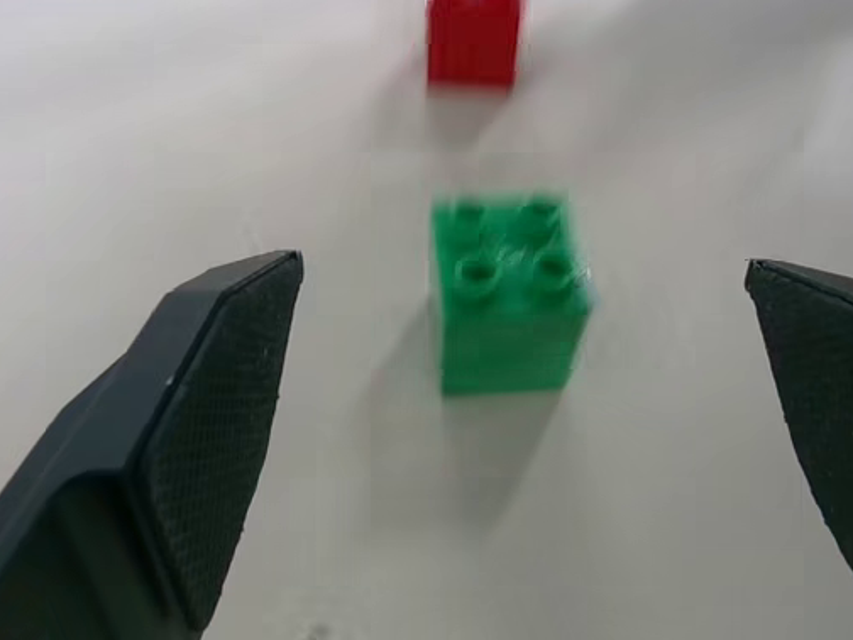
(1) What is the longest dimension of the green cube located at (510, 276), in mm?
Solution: It's 52 millimeters long.
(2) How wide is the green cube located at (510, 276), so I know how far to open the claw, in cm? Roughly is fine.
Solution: Close to 4 centimeters.
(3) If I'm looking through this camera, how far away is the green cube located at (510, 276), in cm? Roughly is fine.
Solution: Around 16 centimeters.
